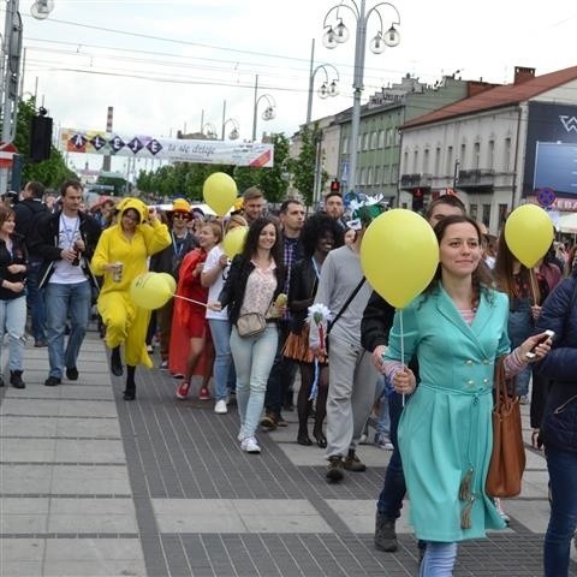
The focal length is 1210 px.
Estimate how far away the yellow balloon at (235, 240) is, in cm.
1125.4
